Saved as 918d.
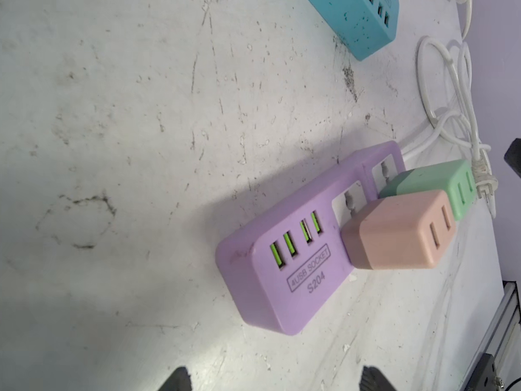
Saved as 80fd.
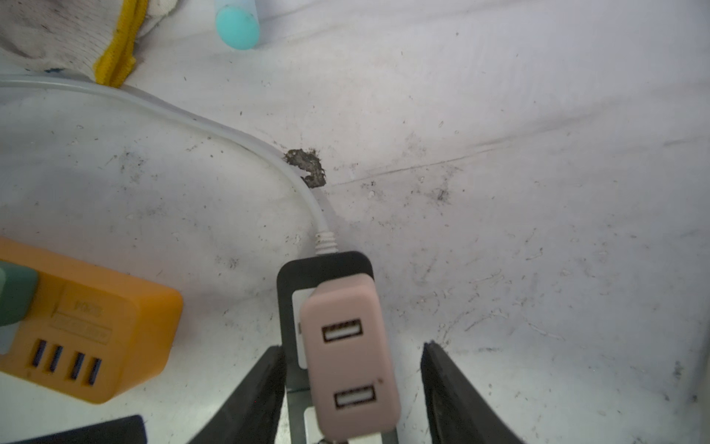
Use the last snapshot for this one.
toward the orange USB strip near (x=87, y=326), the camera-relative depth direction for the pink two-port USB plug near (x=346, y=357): farther
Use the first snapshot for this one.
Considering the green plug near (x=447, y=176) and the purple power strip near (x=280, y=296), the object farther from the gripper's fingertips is the green plug.
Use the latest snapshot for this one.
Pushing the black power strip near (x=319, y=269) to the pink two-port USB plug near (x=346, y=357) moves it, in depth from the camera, closer
